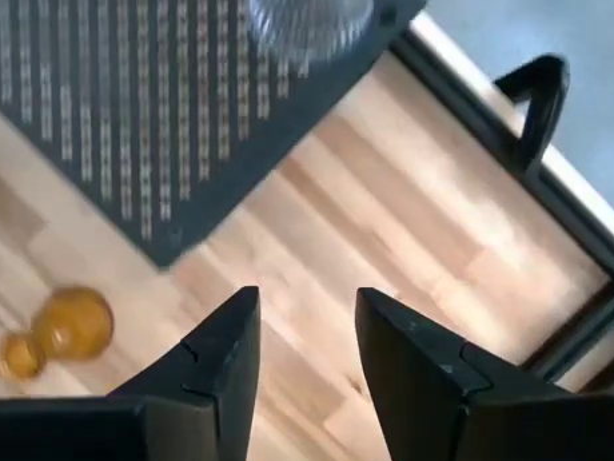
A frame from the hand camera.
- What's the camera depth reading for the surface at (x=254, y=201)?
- 37.6 centimetres.
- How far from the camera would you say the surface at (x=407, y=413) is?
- 7.7 centimetres.
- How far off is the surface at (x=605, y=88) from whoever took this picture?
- 116.6 centimetres.
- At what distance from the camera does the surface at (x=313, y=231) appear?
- 38.0 centimetres.
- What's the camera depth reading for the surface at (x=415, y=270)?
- 38.9 centimetres.
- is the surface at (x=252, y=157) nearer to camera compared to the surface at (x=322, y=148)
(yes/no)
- Yes.
